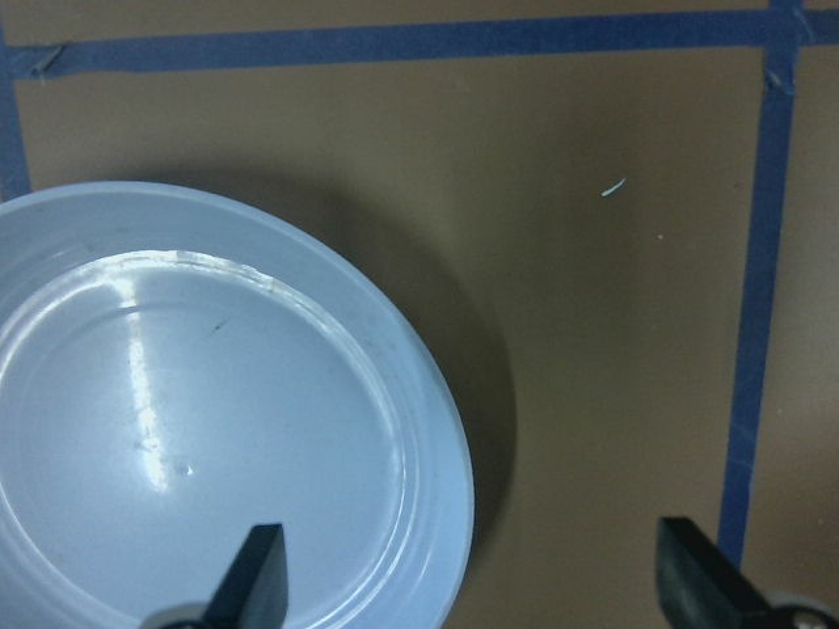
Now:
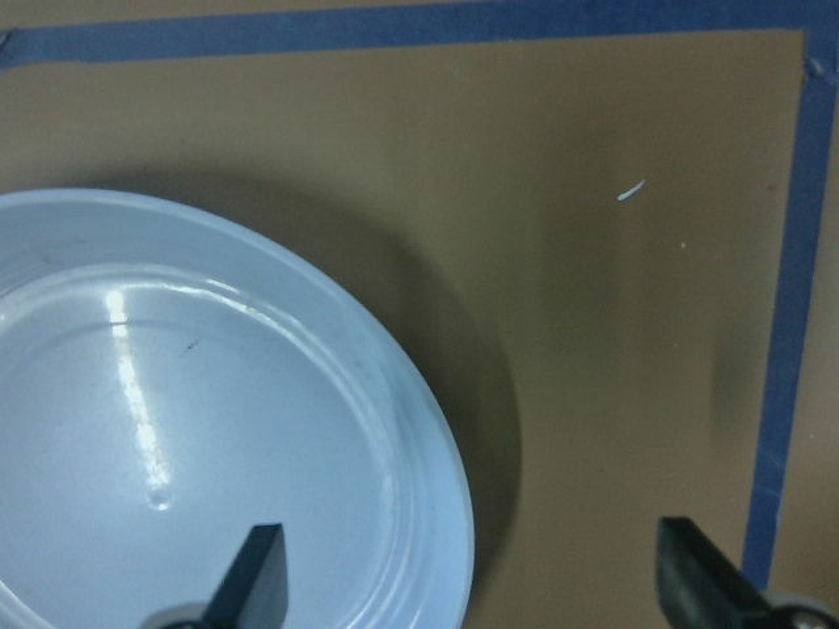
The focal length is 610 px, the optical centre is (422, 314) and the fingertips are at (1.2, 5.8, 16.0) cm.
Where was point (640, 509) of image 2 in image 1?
[626, 481]
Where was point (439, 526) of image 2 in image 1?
[442, 492]
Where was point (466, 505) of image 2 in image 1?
[467, 470]
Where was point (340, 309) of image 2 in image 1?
[356, 291]
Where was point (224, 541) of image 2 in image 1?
[245, 509]
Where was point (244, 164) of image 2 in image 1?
[270, 161]
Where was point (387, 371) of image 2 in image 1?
[397, 349]
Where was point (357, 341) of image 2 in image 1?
[370, 321]
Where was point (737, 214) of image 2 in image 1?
[708, 209]
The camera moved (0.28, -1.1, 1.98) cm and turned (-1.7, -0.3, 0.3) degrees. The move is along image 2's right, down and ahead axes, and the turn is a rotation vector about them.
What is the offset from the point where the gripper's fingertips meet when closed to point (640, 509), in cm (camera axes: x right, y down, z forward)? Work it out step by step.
Match in image 1: (626, 481)
Lens distortion: small
Corrected for the turn = (626, 481) rotated by (1.7, 0.3, -0.3) degrees = (629, 461)
Disparity in y = 461 - 509 = -48 px
Pixels from centre = 461 - 314 = 147 px
Depth = (focal length * move down - pixels from centre * move ahead) / disparity = (610 * (-1.1) - 147 * 1.98) / (-48) = (-671 - 291.06) / (-48) = -962.06 / (-48) = 20.0 cm
Right of the camera = (x - centre x) * depth / focal length = (640 - 422) * 20.0 / 610 = 7.1 cm
Down from the camera = (y - centre y) * depth / focal length = (509 - 314) * 20.0 / 610 = 6.4 cm
From the fingertips = (right, down, depth) - fingertips = (7.1, 6.4, 20.0) - (1.2, 5.8, 16.0) = (5.9, 0.6, 4.0) cm
If I closed now, would that point be between the fingertips? no
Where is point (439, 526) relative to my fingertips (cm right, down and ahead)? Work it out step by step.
Match in image 1: (442, 492)
Lens distortion: small
Corrected for the turn = (442, 492) rotated by (1.7, 0.3, -0.3) degrees = (446, 472)
Disparity in y = 472 - 526 = -54 px
Pixels from centre = 472 - 314 = 158 px
Depth = (focal length * move down - pixels from centre * move ahead) / disparity = (610 * (-1.1) - 158 * 1.98) / (-54) = (-671 - 312.84) / (-54) = -983.84 / (-54) = 18.2 cm
Right of the camera = (x - centre x) * depth / focal length = (439 - 422) * 18.2 / 610 = 0.5 cm
Down from the camera = (y - centre y) * depth / focal length = (526 - 314) * 18.2 / 610 = 6.3 cm
From the fingertips = (right, down, depth) - fingertips = (0.5, 6.3, 18.2) - (1.2, 5.8, 16.0) = (-0.7, 0.5, 2.2) cm
If I closed now, would that point be between the fingertips? no
